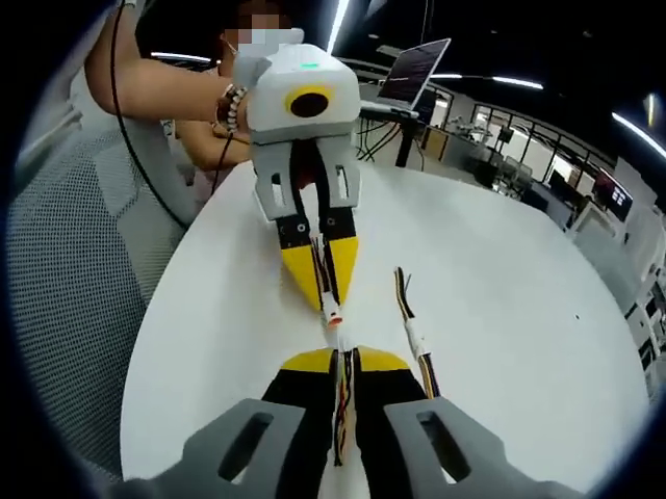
Measured from the camera, the point at (x=457, y=208) is 399 millimetres away.
From where the picture was taken, the point at (x=394, y=117) is about 449 millimetres away.
The nearer to the camera, of the point at (x=335, y=432) and the point at (x=407, y=69), is the point at (x=335, y=432).
The actual distance between the point at (x=457, y=208) and the point at (x=394, y=117) is close to 264 millimetres.
The depth of the point at (x=301, y=270) is 152 millimetres.
